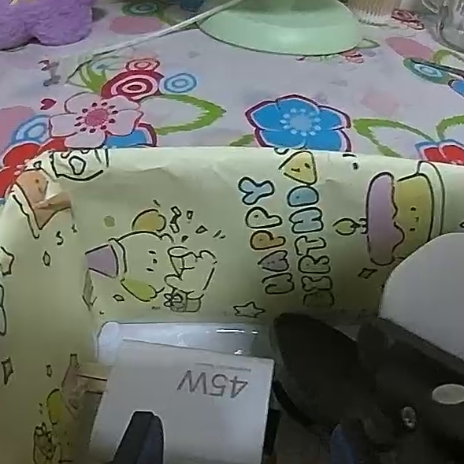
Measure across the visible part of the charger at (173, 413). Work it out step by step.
Real span ≈ 5.5 cm
Endpoints: (101, 400), (266, 431)
Span in pixels = √((266 - 101)² + (431 - 400)²) = 168 px
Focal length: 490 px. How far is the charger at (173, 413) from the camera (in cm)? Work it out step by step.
Distance = focal length × real span / span in pixels = 490 × 5.5 / 168 = 16.0 cm
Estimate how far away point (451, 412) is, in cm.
7.5
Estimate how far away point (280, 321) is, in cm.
18.0
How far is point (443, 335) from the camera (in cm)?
11.5
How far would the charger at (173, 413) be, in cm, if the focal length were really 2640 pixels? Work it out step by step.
Distance = focal length × real span / span in pixels = 2640 × 5.5 / 168 = 86.4 cm
